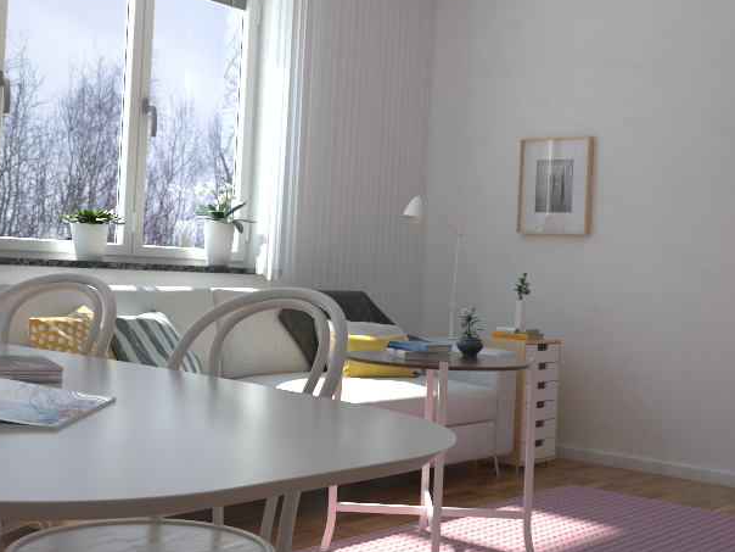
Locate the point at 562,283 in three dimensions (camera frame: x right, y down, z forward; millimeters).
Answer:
(1057, 39, 5819)

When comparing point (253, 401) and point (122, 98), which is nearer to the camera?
point (253, 401)

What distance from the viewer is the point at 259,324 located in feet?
16.1

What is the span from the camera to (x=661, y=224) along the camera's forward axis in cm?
546

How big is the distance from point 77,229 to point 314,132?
1431mm

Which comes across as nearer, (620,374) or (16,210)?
(16,210)

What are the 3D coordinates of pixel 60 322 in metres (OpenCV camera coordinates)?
(-1.08, 0.16, 3.84)

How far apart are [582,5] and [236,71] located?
1893 millimetres

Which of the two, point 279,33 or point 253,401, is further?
point 279,33

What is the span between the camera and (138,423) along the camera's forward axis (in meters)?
1.23

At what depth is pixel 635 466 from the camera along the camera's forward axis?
550 centimetres

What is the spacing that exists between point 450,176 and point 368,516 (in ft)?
8.66

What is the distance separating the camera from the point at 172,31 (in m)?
5.26

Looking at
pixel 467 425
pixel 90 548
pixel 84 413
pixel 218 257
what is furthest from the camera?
pixel 218 257

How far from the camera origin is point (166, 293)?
4.57 metres

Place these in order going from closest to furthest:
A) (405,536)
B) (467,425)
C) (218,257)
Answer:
(405,536), (467,425), (218,257)

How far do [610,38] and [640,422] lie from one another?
2.01 meters

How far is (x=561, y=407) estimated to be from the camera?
5805 millimetres

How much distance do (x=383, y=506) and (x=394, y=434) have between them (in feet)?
8.04

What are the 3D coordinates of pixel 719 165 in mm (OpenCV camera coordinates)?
(1734, -545, 5265)

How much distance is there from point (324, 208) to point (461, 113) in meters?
1.17

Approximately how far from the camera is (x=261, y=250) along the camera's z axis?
17.6ft

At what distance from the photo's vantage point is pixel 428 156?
6434 mm
